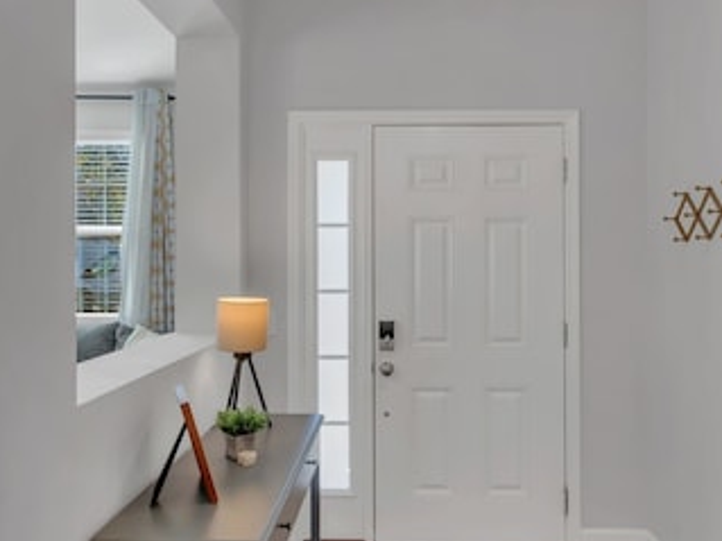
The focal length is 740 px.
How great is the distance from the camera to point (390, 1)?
3.49 metres

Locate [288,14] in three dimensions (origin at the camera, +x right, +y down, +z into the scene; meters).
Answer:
(-0.34, -1.20, 3.50)

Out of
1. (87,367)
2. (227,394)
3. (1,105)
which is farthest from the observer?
(227,394)

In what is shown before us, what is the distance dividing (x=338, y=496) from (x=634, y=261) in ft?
5.86

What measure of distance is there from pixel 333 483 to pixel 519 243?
144cm

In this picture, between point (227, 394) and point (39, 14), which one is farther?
point (227, 394)

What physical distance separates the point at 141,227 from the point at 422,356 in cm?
229

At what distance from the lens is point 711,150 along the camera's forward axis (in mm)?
2798

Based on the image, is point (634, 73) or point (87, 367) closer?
point (87, 367)

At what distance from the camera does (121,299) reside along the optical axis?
4908 mm

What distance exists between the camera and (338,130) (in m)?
3.49

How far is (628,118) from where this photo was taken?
347cm

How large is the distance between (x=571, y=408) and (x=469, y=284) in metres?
0.75

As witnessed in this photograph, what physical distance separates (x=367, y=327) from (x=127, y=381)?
1.62 meters

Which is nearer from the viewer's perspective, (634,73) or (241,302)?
(241,302)

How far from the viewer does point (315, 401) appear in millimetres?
3478

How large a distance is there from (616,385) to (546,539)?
2.60 ft

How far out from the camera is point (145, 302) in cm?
482

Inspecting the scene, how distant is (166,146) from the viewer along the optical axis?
4898mm

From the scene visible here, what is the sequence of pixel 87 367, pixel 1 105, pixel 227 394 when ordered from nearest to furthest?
pixel 1 105
pixel 87 367
pixel 227 394

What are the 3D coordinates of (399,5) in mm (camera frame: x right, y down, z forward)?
(181, -1241, 3487)

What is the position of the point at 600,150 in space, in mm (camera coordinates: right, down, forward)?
(1122, -560, 3469)

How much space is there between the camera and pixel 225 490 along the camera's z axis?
6.67 feet
